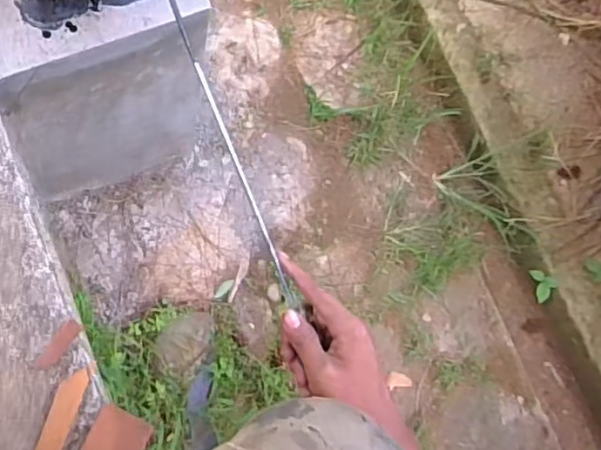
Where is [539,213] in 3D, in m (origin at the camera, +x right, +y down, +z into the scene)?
(0.579, -0.032, 1.657)

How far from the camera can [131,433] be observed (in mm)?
633

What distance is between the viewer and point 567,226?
5.518 ft

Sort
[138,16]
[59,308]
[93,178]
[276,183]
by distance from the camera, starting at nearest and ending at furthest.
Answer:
[59,308] → [138,16] → [93,178] → [276,183]

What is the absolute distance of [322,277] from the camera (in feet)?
4.67

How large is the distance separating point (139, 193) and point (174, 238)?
0.13m

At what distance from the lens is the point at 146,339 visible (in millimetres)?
1206

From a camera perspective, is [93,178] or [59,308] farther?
[93,178]

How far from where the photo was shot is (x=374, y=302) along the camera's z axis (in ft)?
4.81

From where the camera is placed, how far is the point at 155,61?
2.730 ft

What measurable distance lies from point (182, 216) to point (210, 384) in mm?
372

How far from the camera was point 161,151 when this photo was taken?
1.26 m

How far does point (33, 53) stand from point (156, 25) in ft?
0.52

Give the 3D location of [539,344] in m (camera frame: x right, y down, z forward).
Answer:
(0.602, 0.311, 1.734)

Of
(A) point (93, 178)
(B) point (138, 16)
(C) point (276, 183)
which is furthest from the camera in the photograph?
(C) point (276, 183)

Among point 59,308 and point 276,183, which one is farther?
point 276,183

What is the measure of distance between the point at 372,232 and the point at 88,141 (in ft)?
2.47

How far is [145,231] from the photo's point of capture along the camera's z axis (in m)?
1.28

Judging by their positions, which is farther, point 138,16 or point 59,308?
point 138,16

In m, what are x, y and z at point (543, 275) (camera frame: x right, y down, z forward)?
(0.590, 0.125, 1.665)

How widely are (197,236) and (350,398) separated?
86.3 cm

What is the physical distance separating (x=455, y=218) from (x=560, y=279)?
0.35 m

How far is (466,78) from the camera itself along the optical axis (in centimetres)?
164.0
